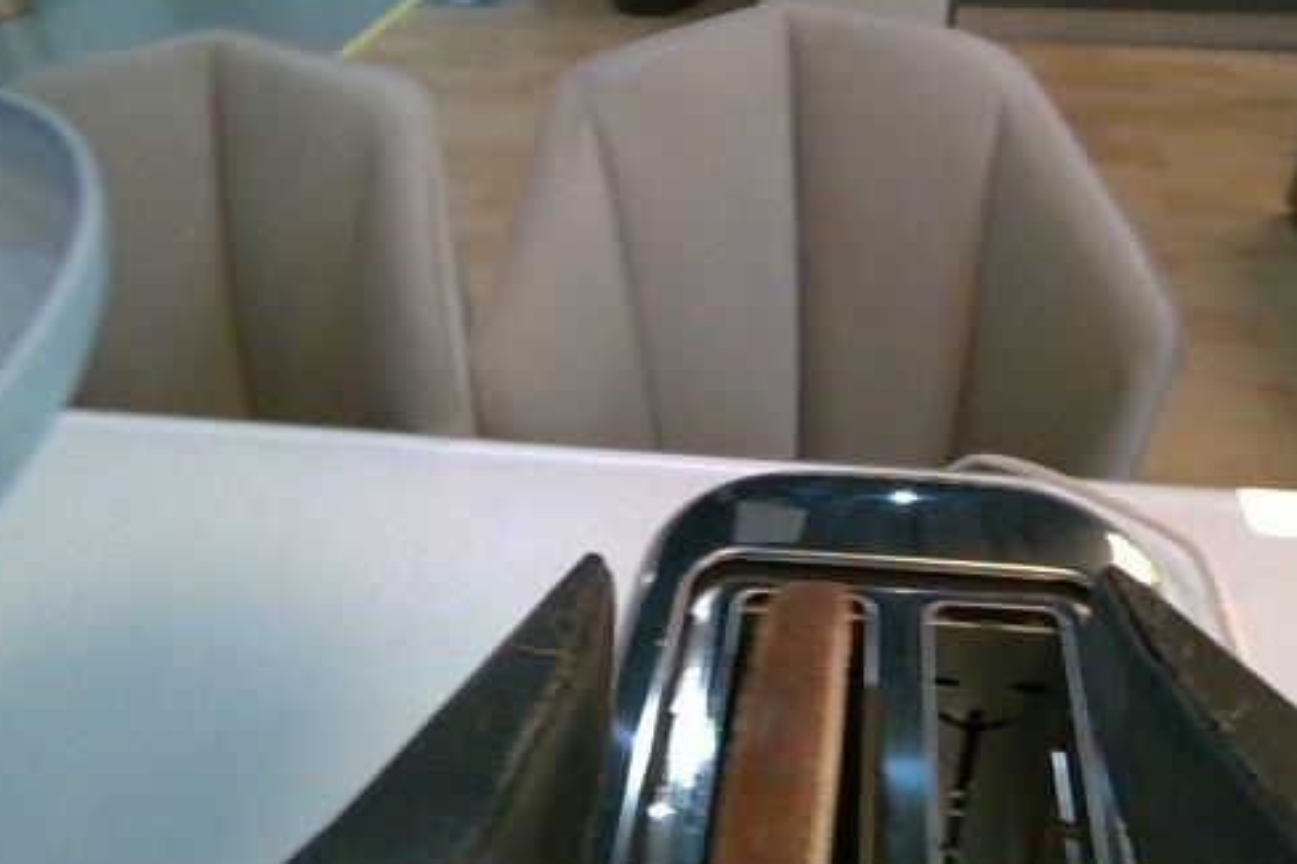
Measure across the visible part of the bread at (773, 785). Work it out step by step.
Physical size ≈ 2.4 cm
Endpoints: (720, 779), (839, 794)
Apparent size = √((839 − 720)² + (794 − 779)²) = 120 px
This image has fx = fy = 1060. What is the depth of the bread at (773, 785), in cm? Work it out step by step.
Distance from the camera = focal length × physical size / apparent size = 1060 × 2.4 / 120 = 21.2 cm
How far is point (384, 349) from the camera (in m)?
0.71
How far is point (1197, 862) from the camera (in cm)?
8.0
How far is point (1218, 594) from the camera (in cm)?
53.5
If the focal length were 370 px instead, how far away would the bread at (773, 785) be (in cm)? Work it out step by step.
Distance from the camera = focal length × physical size / apparent size = 370 × 2.4 / 120 = 7.4 cm
